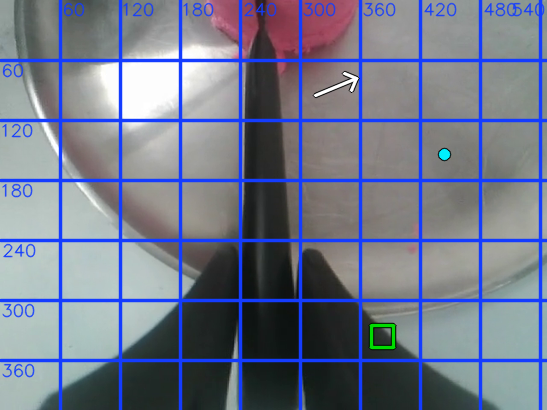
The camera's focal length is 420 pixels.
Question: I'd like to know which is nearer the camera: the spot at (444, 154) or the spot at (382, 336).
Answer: spot at (382, 336)

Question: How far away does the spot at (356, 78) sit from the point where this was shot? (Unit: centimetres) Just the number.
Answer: 17.4

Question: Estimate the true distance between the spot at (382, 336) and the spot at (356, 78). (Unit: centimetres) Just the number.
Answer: 12.4

